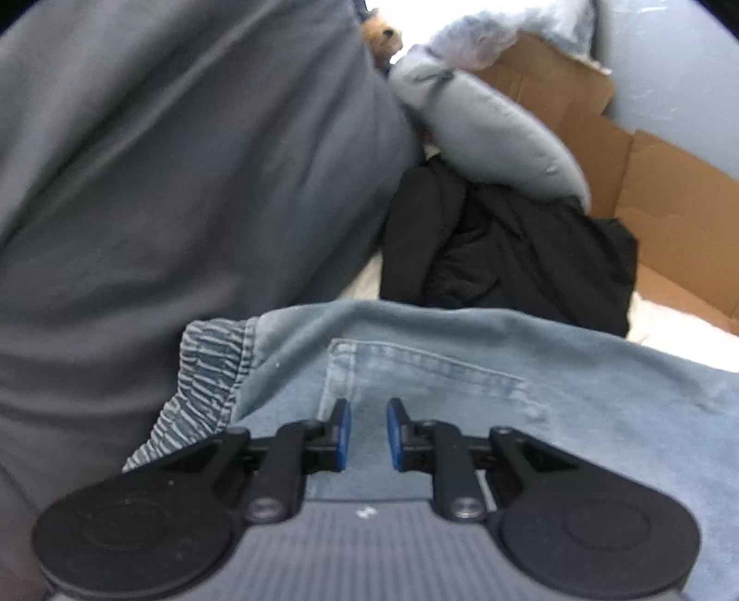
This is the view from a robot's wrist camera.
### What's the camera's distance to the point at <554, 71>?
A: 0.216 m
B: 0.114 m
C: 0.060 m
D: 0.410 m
D

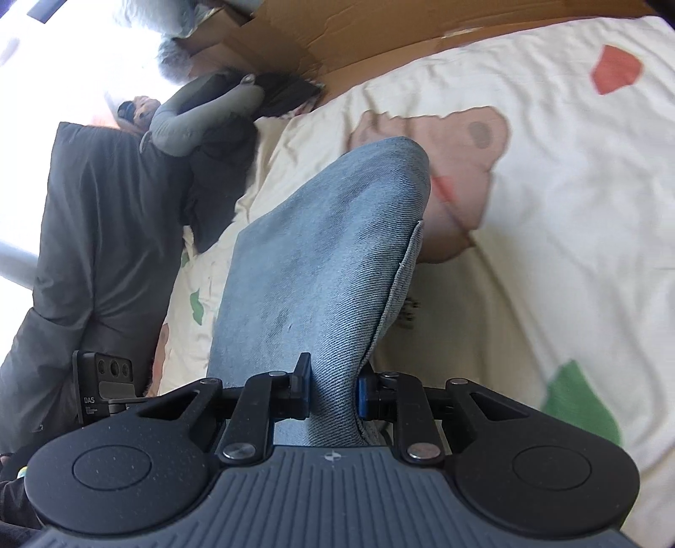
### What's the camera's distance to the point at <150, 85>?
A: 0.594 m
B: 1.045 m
A

